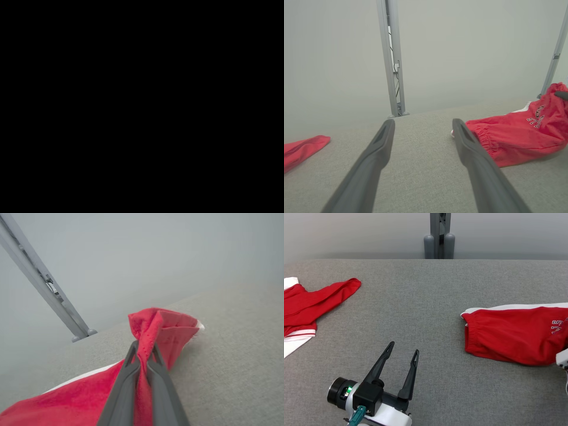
The estimated depth of the spot at pixel (273,235) from the camera is 568 mm.
The estimated depth of the spot at pixel (59,340) from the camera is 621 mm.
The estimated depth of the spot at pixel (184,270) from the camera is 594 mm.
The estimated depth of the spot at pixel (5,355) from the camera is 617 mm.
